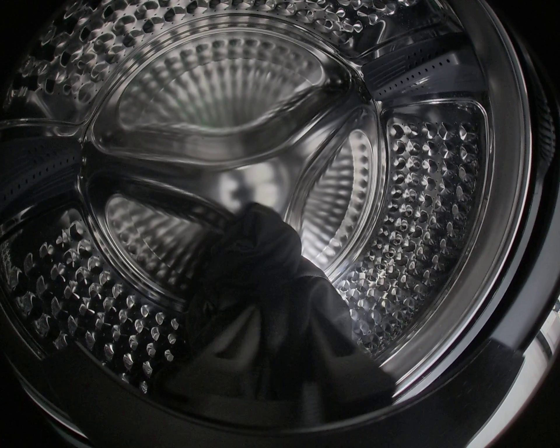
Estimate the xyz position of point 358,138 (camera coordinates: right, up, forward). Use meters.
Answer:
(0.137, 0.147, 0.220)

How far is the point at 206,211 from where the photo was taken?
0.536ft

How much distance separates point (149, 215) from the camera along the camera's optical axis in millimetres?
158

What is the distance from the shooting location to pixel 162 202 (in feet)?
0.50

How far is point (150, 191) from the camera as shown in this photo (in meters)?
0.14

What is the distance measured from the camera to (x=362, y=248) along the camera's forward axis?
288 mm

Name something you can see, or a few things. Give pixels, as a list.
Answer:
- steel drum (420,193)

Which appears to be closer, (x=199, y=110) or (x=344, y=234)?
(x=199, y=110)

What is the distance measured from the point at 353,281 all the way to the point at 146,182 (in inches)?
14.62

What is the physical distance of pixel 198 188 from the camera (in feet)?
0.51

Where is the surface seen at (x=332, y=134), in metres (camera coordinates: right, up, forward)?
(0.072, 0.121, 0.179)

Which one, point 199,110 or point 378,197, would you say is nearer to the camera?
point 199,110

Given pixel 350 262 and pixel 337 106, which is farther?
pixel 350 262

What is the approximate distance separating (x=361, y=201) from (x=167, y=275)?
1.278 feet

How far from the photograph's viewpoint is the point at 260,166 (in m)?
0.16

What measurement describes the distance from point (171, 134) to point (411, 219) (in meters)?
0.36

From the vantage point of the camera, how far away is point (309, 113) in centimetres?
16.2

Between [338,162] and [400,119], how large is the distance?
0.432 ft
